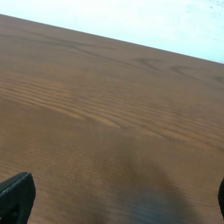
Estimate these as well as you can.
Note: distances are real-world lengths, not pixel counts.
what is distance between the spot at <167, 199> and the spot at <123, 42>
Around 47.1 centimeters, point to point.

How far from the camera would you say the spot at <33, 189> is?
Somewhere near 9.9 centimeters.

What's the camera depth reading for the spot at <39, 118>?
About 32.7 centimeters from the camera.

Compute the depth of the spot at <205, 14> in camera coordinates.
Roughly 52.8 centimeters.

